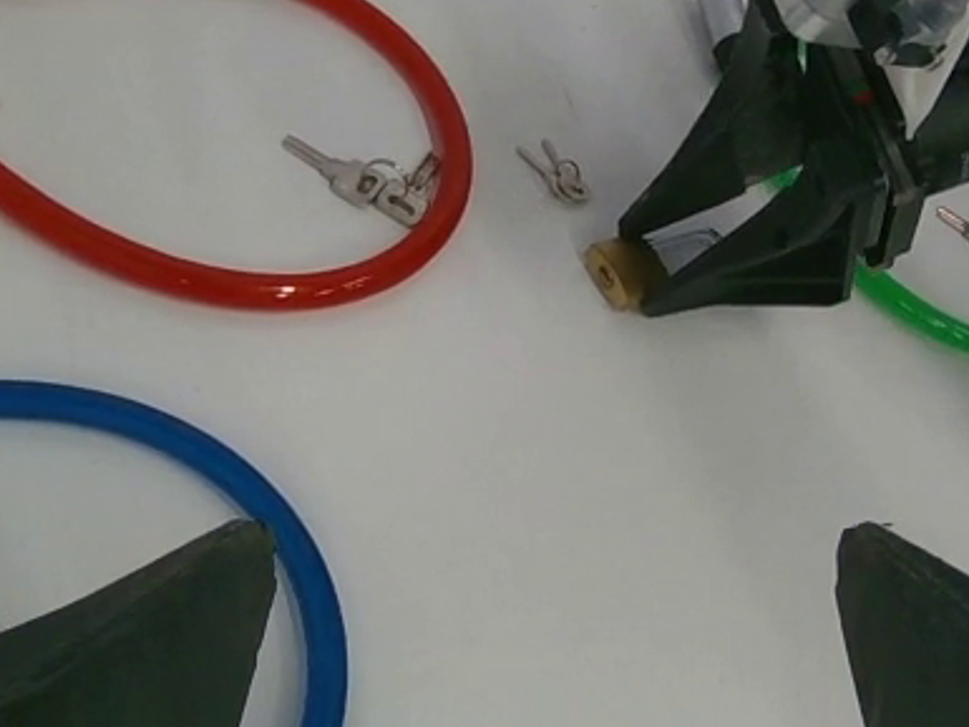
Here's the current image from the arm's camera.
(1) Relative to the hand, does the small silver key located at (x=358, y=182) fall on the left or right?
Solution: left
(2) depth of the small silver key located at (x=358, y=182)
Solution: about 37.4 cm
